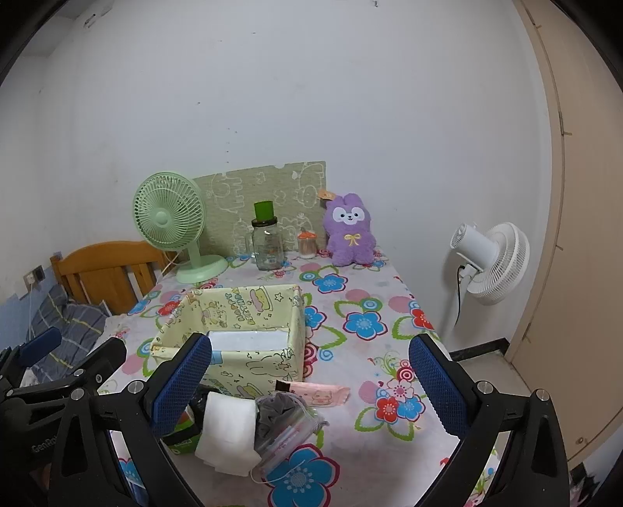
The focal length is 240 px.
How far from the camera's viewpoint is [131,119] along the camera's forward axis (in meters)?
0.57

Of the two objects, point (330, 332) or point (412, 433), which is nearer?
point (412, 433)

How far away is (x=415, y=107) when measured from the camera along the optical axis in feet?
1.96

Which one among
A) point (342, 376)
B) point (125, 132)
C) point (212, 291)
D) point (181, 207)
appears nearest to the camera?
point (342, 376)

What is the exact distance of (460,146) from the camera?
641mm

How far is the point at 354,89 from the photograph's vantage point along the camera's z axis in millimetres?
581

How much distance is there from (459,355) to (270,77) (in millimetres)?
1511

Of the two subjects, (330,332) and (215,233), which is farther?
(215,233)

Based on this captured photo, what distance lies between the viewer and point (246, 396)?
0.926 feet

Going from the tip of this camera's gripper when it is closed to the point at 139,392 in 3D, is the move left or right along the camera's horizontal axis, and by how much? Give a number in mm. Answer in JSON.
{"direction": "left", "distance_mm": 60}

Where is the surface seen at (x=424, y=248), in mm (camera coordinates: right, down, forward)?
(417, -69, 798)

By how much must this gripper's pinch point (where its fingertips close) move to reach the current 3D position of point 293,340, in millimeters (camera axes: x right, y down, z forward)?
(-20, 48, 139)

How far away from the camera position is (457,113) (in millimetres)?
591

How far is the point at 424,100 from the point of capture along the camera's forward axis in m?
0.58

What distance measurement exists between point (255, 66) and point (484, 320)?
1.44m

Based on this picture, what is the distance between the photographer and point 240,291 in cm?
38.6

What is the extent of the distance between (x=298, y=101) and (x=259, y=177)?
0.900ft

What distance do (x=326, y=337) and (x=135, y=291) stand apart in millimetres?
927

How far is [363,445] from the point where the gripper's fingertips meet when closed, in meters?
0.20

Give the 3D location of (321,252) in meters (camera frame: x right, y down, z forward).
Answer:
(0.039, -0.047, 0.760)

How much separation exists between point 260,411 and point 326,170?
66.3 centimetres

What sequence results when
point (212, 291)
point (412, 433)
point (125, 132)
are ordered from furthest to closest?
point (125, 132), point (212, 291), point (412, 433)

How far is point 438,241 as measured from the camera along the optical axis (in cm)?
78.7

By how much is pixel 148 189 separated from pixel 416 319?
2.233 feet

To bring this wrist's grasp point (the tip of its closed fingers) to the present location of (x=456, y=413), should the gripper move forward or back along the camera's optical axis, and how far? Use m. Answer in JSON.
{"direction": "back", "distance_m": 0.069}

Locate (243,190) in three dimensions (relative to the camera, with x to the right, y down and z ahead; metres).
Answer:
(-0.209, -0.244, 0.719)

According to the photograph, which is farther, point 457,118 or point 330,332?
point 457,118
